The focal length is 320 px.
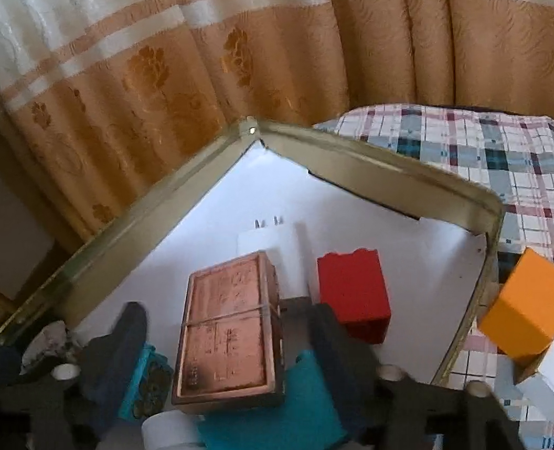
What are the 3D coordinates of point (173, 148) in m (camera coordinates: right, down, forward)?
(-0.185, -0.141, 0.552)

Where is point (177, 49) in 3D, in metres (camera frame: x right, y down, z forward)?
(-0.155, -0.294, 0.460)

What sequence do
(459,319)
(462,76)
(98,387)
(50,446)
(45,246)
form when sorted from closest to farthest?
1. (50,446)
2. (98,387)
3. (459,319)
4. (462,76)
5. (45,246)

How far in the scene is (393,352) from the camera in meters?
0.149

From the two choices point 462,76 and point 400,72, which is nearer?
point 462,76

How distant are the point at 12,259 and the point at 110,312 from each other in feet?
4.084

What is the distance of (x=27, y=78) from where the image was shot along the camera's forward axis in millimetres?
529

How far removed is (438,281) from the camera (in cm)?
16.7

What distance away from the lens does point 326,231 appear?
209 millimetres

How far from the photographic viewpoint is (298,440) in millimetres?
101

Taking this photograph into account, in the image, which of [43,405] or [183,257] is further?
[183,257]

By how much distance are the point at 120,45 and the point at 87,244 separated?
1.293 ft

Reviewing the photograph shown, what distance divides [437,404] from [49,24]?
689 mm

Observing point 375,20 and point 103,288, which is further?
point 375,20

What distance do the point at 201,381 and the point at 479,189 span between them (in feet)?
0.536

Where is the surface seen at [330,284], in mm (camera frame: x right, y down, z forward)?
(26, 28, 149)

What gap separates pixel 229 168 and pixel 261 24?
27.2 centimetres

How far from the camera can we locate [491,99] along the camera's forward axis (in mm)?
286

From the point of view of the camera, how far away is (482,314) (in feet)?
0.505

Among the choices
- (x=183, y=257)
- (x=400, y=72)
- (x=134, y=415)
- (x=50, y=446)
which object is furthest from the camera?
(x=400, y=72)

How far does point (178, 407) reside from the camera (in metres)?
0.106

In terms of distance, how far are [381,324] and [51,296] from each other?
190 millimetres

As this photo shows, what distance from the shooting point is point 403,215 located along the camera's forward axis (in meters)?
0.206
